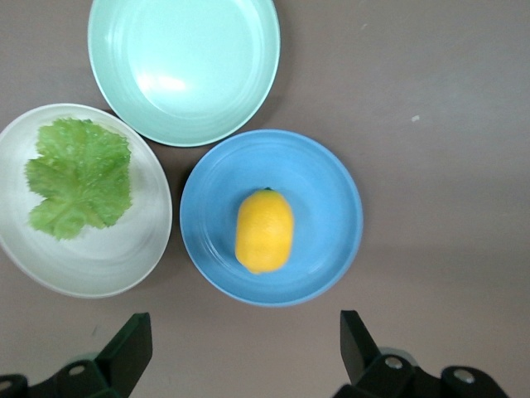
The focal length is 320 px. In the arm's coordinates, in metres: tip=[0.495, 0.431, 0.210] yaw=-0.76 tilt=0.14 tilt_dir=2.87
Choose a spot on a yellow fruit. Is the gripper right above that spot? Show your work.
Yellow fruit: pixel (266, 220)
Spot straight below the gripper: (273, 235)
Offset right in the image ≈ -0.007 m
Offset up in the image ≈ 0.014 m
Image right, in the arm's axes = (cos(yaw), sin(yaw)) = (cos(-0.76), sin(-0.76)) = (0.725, -0.689)
Image up, in the arm's axes = (-sin(yaw), cos(yaw)) = (0.689, 0.725)
Move = offset right × image right + offset up × image up = -0.007 × (0.725, -0.689) + 0.014 × (0.689, 0.725) = (0.005, 0.015) m
Goal = tip + move = (0.495, 0.431) + (0.005, 0.015) = (0.500, 0.446) m
Distance to move = √(0.005² + 0.015²) = 0.016 m
Lined up (within 0.02 m)? 0.016 < 0.02, so yes
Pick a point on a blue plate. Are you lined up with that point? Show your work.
Blue plate: pixel (286, 162)
Spot straight below the gripper: (273, 235)
Offset right in the image ≈ 0.009 m
Offset up in the image ≈ 0.066 m
Image right, in the arm's axes = (cos(yaw), sin(yaw)) = (cos(-0.76), sin(-0.76)) = (0.725, -0.689)
Image up, in the arm's axes = (-sin(yaw), cos(yaw)) = (0.689, 0.725)
Move = offset right × image right + offset up × image up = 0.009 × (0.725, -0.689) + 0.066 × (0.689, 0.725) = (0.052, 0.042) m
Goal = tip + move = (0.495, 0.431) + (0.052, 0.042) = (0.547, 0.473) m
Distance to move = √(0.052² + 0.042²) = 0.067 m
Lined up (within 0.02 m)? 0.067 ≥ 0.02, so no
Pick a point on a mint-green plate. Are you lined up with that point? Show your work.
Mint-green plate: pixel (185, 68)
Spot straight below the gripper: (273, 235)
Offset right in the image ≈ -0.096 m
Offset up in the image ≈ 0.165 m
Image right, in the arm's axes = (cos(yaw), sin(yaw)) = (cos(-0.76), sin(-0.76)) = (0.725, -0.689)
Image up, in the arm's axes = (-sin(yaw), cos(yaw)) = (0.689, 0.725)
Move = offset right × image right + offset up × image up = -0.096 × (0.725, -0.689) + 0.165 × (0.689, 0.725) = (0.044, 0.186) m
Goal = tip + move = (0.495, 0.431) + (0.044, 0.186) = (0.539, 0.617) m
Distance to move = √(0.044² + 0.186²) = 0.191 m
Lined up (within 0.02 m)? 0.191 ≥ 0.02, so no
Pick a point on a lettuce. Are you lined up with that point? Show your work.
Lettuce: pixel (79, 172)
Spot straight below the gripper: (273, 235)
Offset right in the image ≈ -0.209 m
Offset up in the image ≈ 0.059 m
Image right, in the arm's axes = (cos(yaw), sin(yaw)) = (cos(-0.76), sin(-0.76)) = (0.725, -0.689)
Image up, in the arm's axes = (-sin(yaw), cos(yaw)) = (0.689, 0.725)
Move = offset right × image right + offset up × image up = -0.209 × (0.725, -0.689) + 0.059 × (0.689, 0.725) = (-0.111, 0.187) m
Goal = tip + move = (0.495, 0.431) + (-0.111, 0.187) = (0.384, 0.618) m
Distance to move = √((-0.111)² + 0.187²) = 0.217 m
Lined up (within 0.02 m)? 0.217 ≥ 0.02, so no
